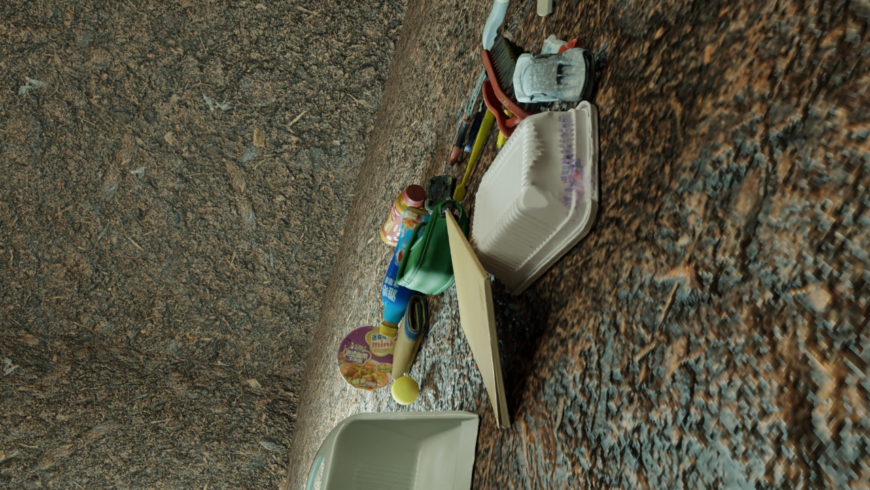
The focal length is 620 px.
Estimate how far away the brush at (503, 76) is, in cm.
71.0
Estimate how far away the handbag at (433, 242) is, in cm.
90.0
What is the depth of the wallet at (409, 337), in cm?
99.8
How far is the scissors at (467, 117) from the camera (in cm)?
93.6
